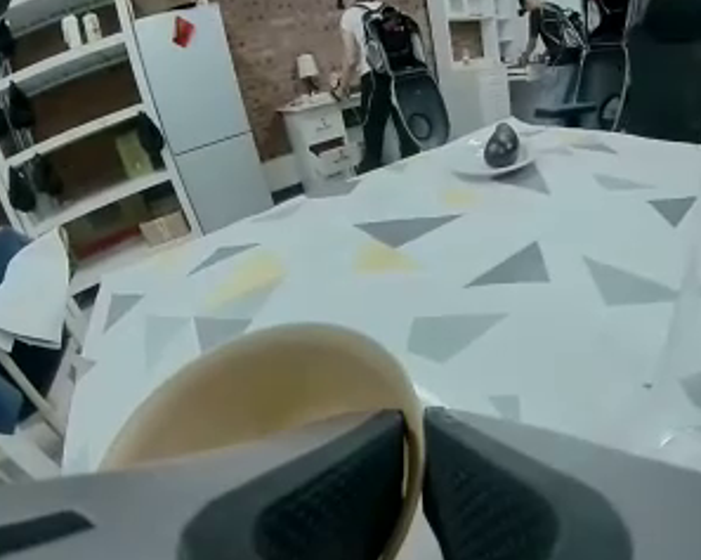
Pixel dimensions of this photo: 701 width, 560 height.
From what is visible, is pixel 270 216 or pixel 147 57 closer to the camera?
pixel 270 216

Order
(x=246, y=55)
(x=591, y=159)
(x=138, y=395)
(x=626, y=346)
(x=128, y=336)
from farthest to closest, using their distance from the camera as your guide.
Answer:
(x=246, y=55) > (x=591, y=159) > (x=128, y=336) > (x=138, y=395) > (x=626, y=346)

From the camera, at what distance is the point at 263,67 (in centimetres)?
260.8

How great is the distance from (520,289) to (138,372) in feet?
0.896

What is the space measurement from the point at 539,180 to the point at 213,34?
232.1 cm

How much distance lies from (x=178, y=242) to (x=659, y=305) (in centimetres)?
254.2

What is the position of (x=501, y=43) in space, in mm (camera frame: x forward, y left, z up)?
(3109, -1563, 2540)

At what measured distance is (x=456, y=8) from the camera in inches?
107.85

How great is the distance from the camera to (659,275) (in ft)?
0.603

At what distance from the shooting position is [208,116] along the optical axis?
2106 mm

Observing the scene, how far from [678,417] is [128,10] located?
274.0 cm

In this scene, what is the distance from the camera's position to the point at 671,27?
63.1 centimetres

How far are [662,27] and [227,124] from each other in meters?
2.321

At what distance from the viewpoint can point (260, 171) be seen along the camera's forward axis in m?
2.417

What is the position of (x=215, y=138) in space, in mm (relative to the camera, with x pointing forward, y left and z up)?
(2188, 895, 892)

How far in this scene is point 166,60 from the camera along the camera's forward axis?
6.049 feet

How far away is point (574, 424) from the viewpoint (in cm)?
13.5

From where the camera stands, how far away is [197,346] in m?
0.258

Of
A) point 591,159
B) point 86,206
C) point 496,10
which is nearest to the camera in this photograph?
point 591,159

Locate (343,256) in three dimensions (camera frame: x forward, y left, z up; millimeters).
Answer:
(319, 7, 21)

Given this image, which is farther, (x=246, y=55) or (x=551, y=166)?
(x=246, y=55)

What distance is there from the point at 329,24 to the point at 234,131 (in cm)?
138.4

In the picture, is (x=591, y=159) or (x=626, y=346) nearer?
(x=626, y=346)
